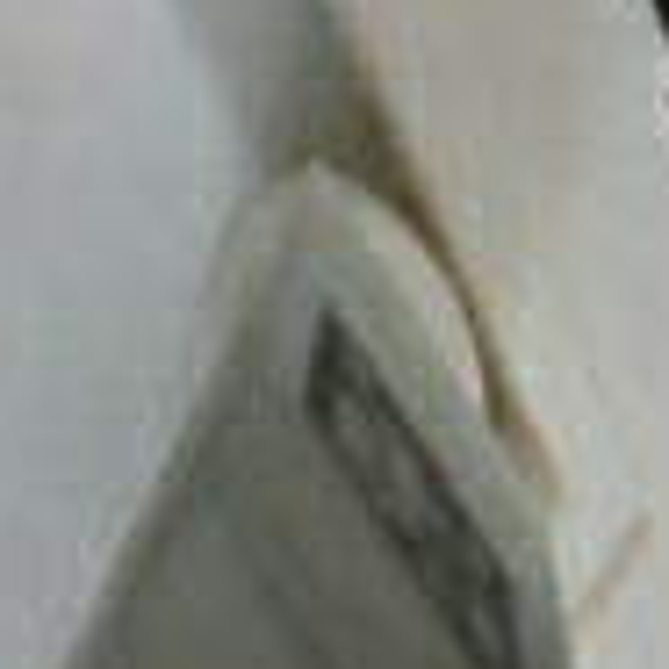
(1) In this picture, how far from the camera is pixel column 557, row 183 (cm)? Use a full sentence.
Solution: The distance from the camera to pixel column 557, row 183 is 12.8cm.
(2) Say the depth of pixel column 384, row 499. Measure in cm. Use a full sentence.
Solution: From the lens, pixel column 384, row 499 is about 7.7cm away.
(3) Camera-to-pixel column 327, row 25 range (cm)? Use a full sentence.
Solution: Pixel column 327, row 25 sits 14.9cm from the camera.
